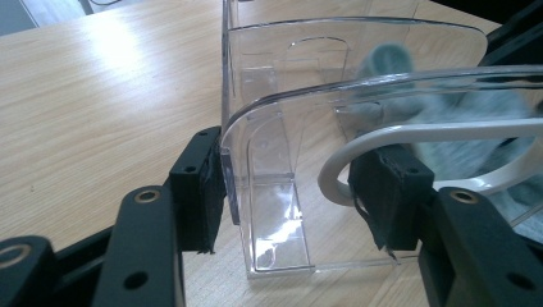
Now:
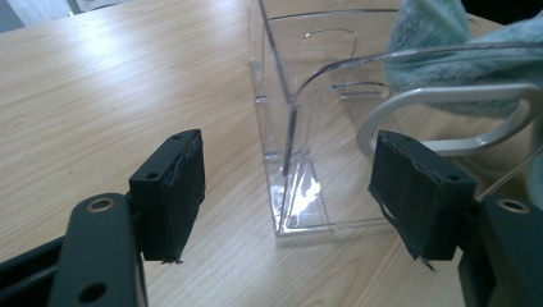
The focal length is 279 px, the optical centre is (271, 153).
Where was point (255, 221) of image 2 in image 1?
[224, 254]
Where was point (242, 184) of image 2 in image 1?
hidden
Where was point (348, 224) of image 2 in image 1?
[330, 261]
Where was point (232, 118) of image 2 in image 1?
hidden
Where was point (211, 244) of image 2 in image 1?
hidden
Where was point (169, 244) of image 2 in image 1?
on the gripper
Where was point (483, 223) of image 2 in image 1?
on the gripper
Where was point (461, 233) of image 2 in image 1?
on the gripper
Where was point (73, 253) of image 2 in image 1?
on the gripper
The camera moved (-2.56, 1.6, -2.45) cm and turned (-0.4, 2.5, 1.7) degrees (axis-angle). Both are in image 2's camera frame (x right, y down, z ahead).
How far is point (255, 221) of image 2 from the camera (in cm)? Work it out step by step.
Same point in image 1: (224, 254)
Lens distortion: small
Without the rotation = (224, 254) rotated by (0.4, -2.5, -1.7) degrees = (215, 254)
Parallax in x = 215 - 255 = -40 px
Pixels from centre = 215 - 271 = -56 px
Depth = (focal length · move right - pixels from centre · move ahead) / parallax = (279 · (-2.56) - (-56) · (-2.45)) / (-40) = (-714.24 - 137.2) / (-40) = -851.44 / (-40) = 21.3 cm
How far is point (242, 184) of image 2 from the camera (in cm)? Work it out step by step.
Same point in image 1: hidden, so can't triangulate
Estimated depth ≈ 23.3 cm
